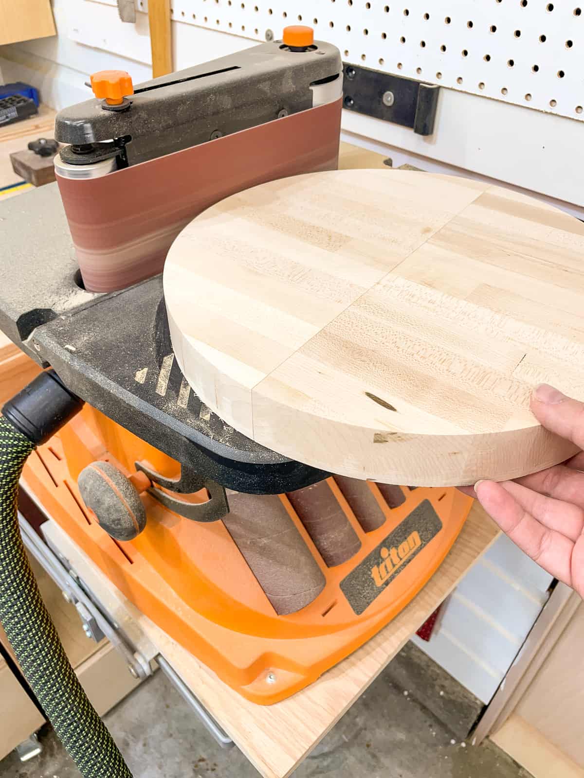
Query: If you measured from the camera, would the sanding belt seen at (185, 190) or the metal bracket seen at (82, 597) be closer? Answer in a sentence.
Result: Between the sanding belt seen at (185, 190) and the metal bracket seen at (82, 597), the lens is nearest to the sanding belt.
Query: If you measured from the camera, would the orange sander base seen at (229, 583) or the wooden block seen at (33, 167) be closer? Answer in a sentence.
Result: Between the orange sander base seen at (229, 583) and the wooden block seen at (33, 167), the lens is nearest to the orange sander base.
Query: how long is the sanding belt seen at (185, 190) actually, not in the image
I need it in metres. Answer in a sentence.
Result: At its longest, the sanding belt seen at (185, 190) measures roughly 0.245 m.
